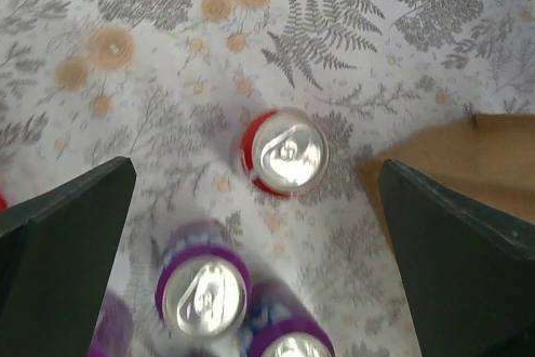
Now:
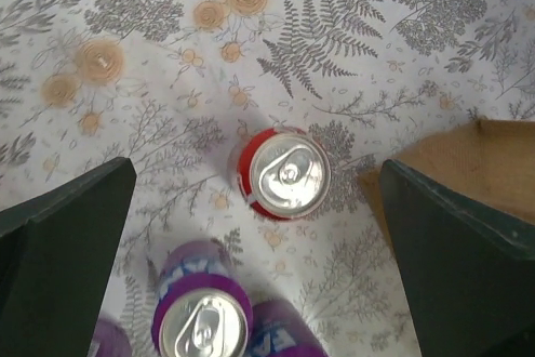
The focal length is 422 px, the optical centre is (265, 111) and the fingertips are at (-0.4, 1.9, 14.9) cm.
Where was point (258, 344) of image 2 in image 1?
[256, 316]
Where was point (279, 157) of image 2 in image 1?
[280, 135]
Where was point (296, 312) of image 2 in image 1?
[293, 294]
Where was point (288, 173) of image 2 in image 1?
[288, 151]
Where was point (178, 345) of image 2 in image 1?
[181, 310]
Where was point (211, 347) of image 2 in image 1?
[211, 313]
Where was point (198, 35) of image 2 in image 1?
[205, 25]
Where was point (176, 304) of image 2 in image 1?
[179, 271]
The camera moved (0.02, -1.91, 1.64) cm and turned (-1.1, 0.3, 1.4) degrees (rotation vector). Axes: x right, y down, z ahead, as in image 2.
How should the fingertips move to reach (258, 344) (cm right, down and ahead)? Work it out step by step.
In image 1: (256, 316)
Lens distortion: small
Corrected for the turn = (256, 316) rotated by (1.1, -0.3, -1.4) degrees = (259, 306)
Parallax in y = 306 − 344 = -38 px
Pixels from centre = 306 − 111 = 195 px
Depth = (focal length × move down − pixels from centre × move ahead) ÷ parallax = (422 × (-1.91) − 195 × 1.64) ÷ (-38) = (-806.02 − 319.8) ÷ (-38) = -1125.82 ÷ (-38) = 29.6 cm
Right of the camera ≈ -0.5 cm
Down from the camera ≈ 16.5 cm
From the fingertips = (right, down, depth) − fingertips = (-0.5, 16.5, 29.6) − (-0.4, 1.9, 14.9) = (-0.1, 14.6, 14.7) cm
Between the fingers? no
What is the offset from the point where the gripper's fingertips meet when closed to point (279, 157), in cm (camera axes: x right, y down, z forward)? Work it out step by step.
In image 1: (280, 135)
Lens distortion: small
Corrected for the turn = (280, 135) rotated by (1.1, -0.3, -1.4) degrees = (278, 127)
Parallax in y = 127 − 157 = -30 px
Pixels from centre = 127 − 111 = 16 px
Depth = (focal length × move down − pixels from centre × move ahead) ÷ parallax = (422 × (-1.91) − 16 × 1.64) ÷ (-30) = (-806.02 − 26.24) ÷ (-30) = -832.26 ÷ (-30) = 27.7 cm
Right of the camera = (x − centre x) × depth ÷ focal length = (279 − 265) × 27.7 ÷ 422 = 0.9 cm
Down from the camera = (y − centre y) × depth ÷ focal length = (157 − 111) × 27.7 ÷ 422 = 3.0 cm
From the fingertips = (right, down, depth) − fingertips = (0.9, 3.0, 27.7) − (-0.4, 1.9, 14.9) = (1.3, 1.1, 12.8) cm
Between the fingers? no
